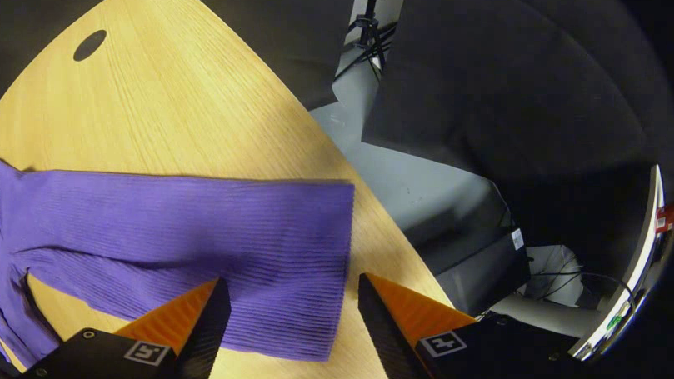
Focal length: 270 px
Work out how far the wooden table at 164,109 is from the camera's viewpoint. (in millimetres) A rough figure will do. Return JSON.
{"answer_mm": 160}
The spot at 276,309 is how far from the camera (millimetres)? A rough figure will do. Return JSON.
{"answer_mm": 147}
If you stretched a string from the wooden table at 164,109 straight to the spot at 191,55, how long would it be (millimetres)? A rough figure will do. Return JSON.
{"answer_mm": 59}
Camera distance of the spot at 469,142 (millimetres)? A rough figure will do. Return JSON.
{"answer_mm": 753}
Between the spot at 493,252 and the spot at 191,55, what's closest to the camera? Return JSON.
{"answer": "spot at 191,55"}
If I'm looking through this camera, how far away is the spot at 97,160 (millimetres)? A rough figure will do. Return JSON.
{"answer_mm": 150}
How far does the spot at 134,187 lie from the point of view of this shot (millimetres)? A rough figure will do. Return JSON.
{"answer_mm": 147}
